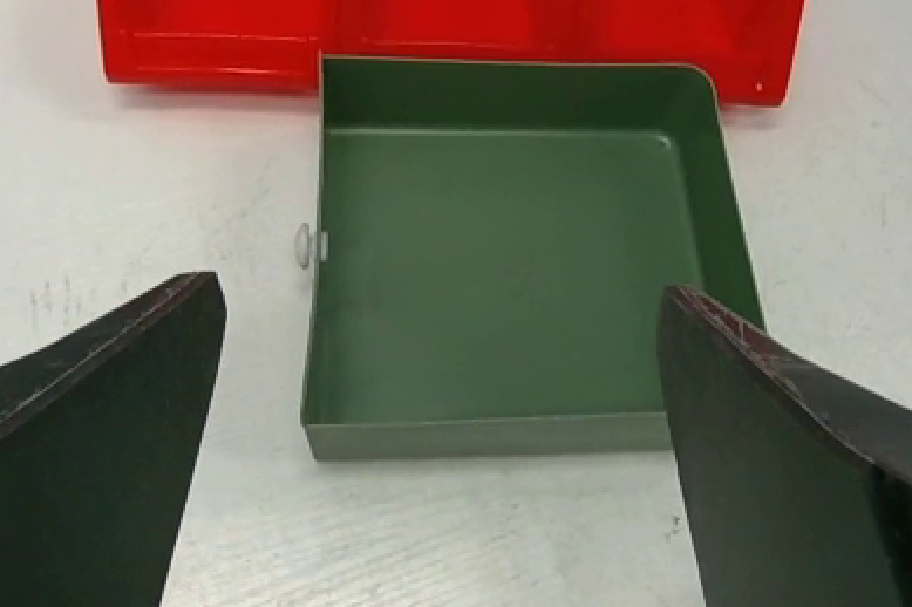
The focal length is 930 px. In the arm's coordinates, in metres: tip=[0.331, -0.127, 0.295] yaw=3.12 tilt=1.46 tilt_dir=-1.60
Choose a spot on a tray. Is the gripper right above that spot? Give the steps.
Tray: at (514, 209)
Going straight down, the gripper lands at: (395, 600)
Offset right in the picture ≈ 0.052 m
Offset up in the picture ≈ 0.191 m
Picture right, in the arm's axes = (cos(yaw), sin(yaw)) = (cos(3.12), sin(3.12)) = (-1.000, 0.022)
Picture up, in the arm's axes = (-sin(yaw), cos(yaw)) = (-0.022, -1.000)
Move = offset right × picture right + offset up × picture up = 0.052 × (-1.000, 0.022) + 0.191 × (-0.022, -1.000) = (-0.056, -0.190) m
Goal = tip + move = (0.331, -0.127) + (-0.056, -0.190) = (0.275, -0.317) m
Distance to move = √((-0.056)² + (-0.190)²) = 0.198 m
Lined up (within 0.02 m)? 0.198 ≥ 0.02, so no
